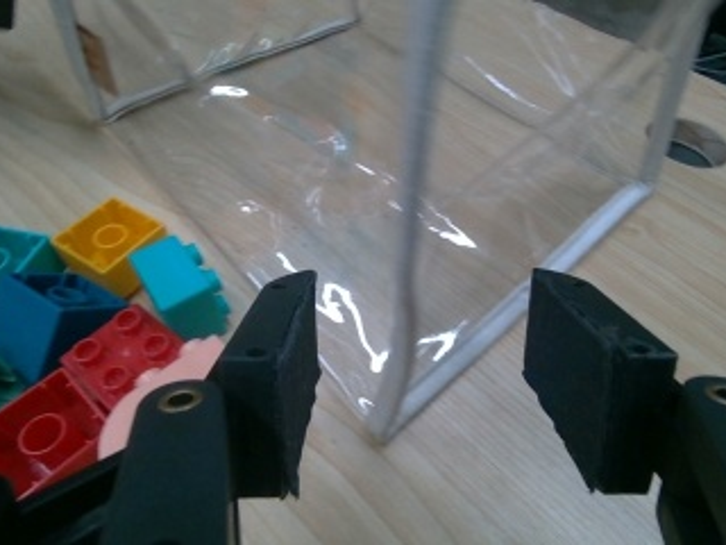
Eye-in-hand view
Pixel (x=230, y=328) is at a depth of 20.3 cm.
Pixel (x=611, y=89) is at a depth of 32.6 cm.
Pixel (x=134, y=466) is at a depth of 5.5 cm.
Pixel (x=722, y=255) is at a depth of 23.4 cm.
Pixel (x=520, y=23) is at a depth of 37.9 cm.
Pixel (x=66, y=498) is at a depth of 6.0 cm.
